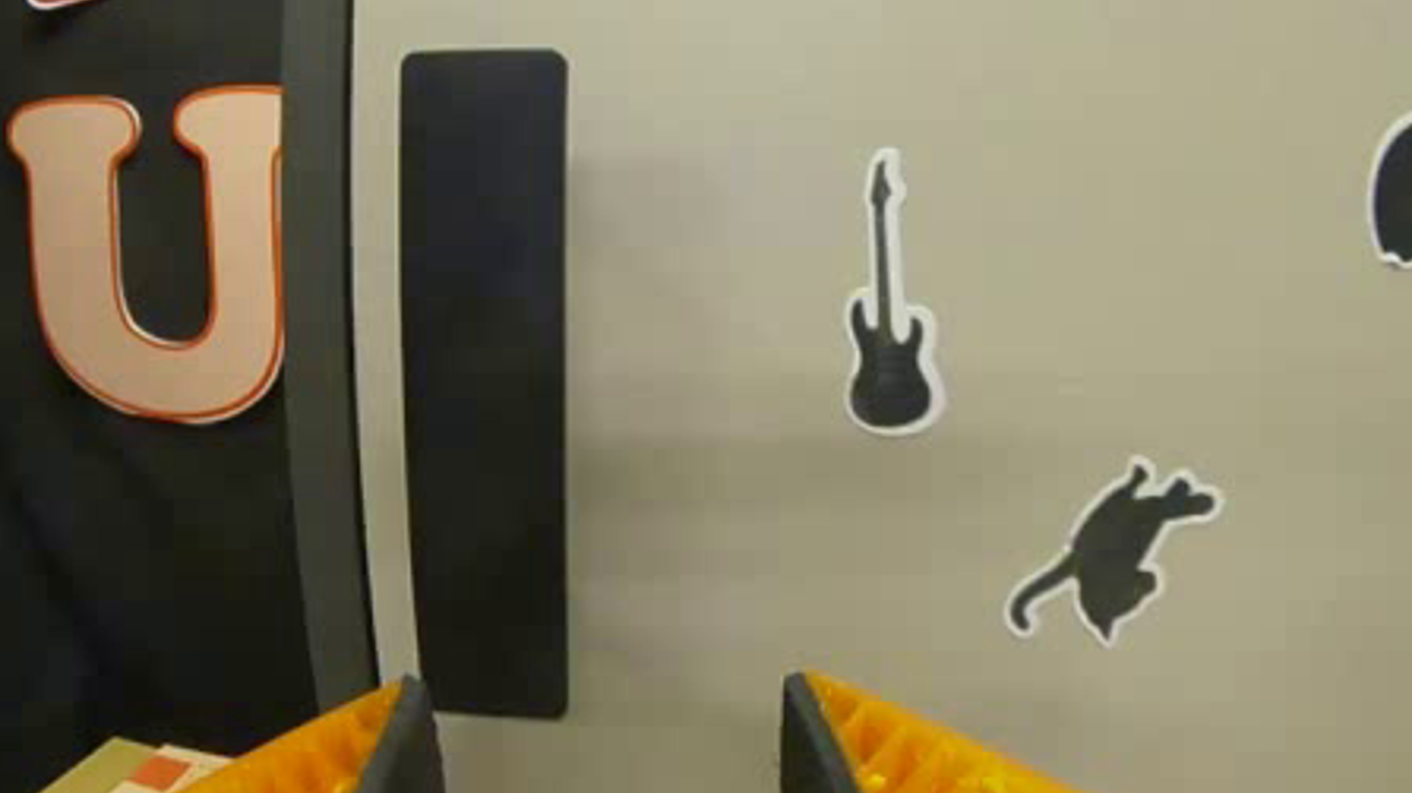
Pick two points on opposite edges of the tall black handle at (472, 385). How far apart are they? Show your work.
True size ≈ 3.2 cm
Opposite edges: (405, 385), (563, 385)
Size in the image = 563 - 405 = 158 px
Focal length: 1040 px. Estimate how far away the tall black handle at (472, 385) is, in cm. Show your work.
Depth = focal length × true size / size in the image = 1040 × 3.2 / 158 = 21.1 cm
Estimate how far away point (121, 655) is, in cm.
83.1
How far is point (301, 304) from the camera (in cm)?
20.9
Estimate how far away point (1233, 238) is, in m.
0.190
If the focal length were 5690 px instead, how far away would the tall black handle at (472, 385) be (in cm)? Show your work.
Depth = focal length × true size / size in the image = 5690 × 3.2 / 158 = 115.2 cm
